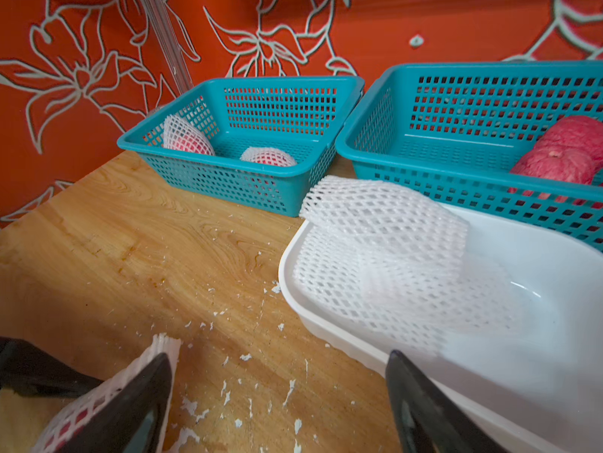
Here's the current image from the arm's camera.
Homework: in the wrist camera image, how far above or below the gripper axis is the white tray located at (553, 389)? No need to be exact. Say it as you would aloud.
Down: eleven centimetres.
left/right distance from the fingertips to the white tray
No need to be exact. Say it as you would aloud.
Right: twenty-one centimetres.
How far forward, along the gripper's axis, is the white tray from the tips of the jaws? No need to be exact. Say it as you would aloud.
Six centimetres.
